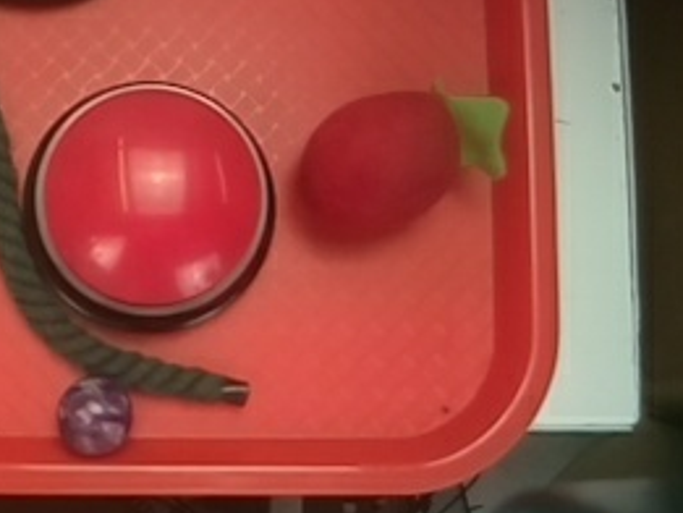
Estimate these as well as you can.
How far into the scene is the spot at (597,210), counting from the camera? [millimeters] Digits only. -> 351
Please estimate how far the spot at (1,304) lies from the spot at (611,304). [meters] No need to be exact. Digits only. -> 0.23
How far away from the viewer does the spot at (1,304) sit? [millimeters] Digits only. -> 288
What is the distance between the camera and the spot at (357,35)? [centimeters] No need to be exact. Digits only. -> 33
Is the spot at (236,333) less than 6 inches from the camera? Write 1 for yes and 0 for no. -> 0
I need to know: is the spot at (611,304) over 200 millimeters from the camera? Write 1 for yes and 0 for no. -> 1
